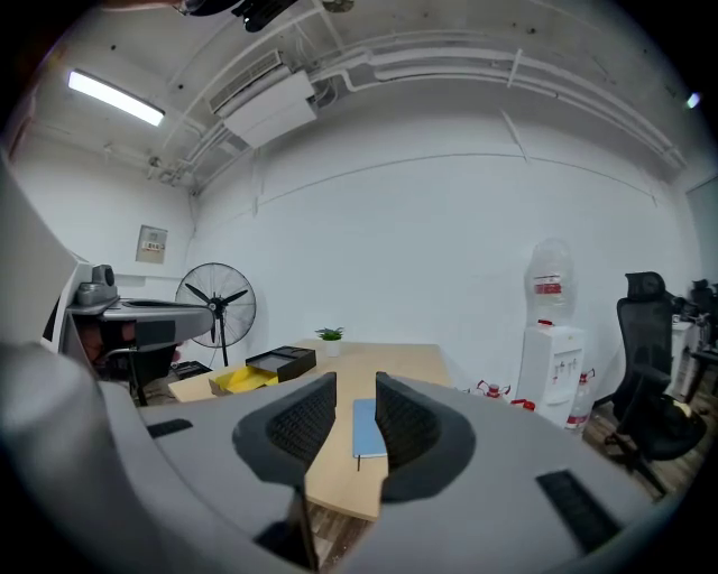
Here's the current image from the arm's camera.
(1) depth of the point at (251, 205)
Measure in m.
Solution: Roughly 1.58 metres.
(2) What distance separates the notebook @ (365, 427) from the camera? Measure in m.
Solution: Roughly 0.34 metres.
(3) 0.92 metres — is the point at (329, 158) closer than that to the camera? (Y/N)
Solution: N.
